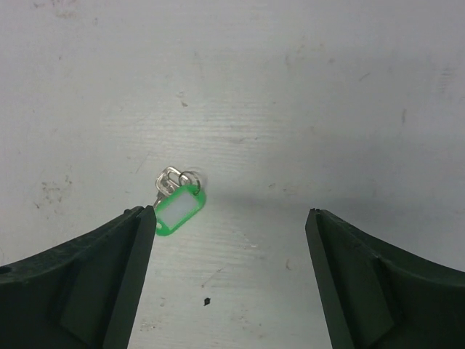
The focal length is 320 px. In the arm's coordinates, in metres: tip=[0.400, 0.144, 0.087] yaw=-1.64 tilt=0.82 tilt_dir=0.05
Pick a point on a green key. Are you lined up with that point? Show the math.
Green key: pixel (181, 205)
Going straight down, the gripper lands at: (245, 192)
Offset right in the image ≈ -0.047 m
Offset up in the image ≈ -0.010 m
Image right, in the arm's axes = (cos(yaw), sin(yaw)) = (cos(-1.64), sin(-1.64)) = (-0.069, -0.998)
Image up, in the arm's axes = (-sin(yaw), cos(yaw)) = (0.998, -0.069)
Move = offset right × image right + offset up × image up = -0.047 × (-0.069, -0.998) + (-0.010) × (0.998, -0.069) = (-0.007, 0.048) m
New position = tip + move = (0.400, 0.144) + (-0.007, 0.048) = (0.393, 0.192) m
Distance to move = √((-0.007)² + 0.048²) = 0.049 m
Lined up (within 0.02 m)? 0.049 ≥ 0.02, so no
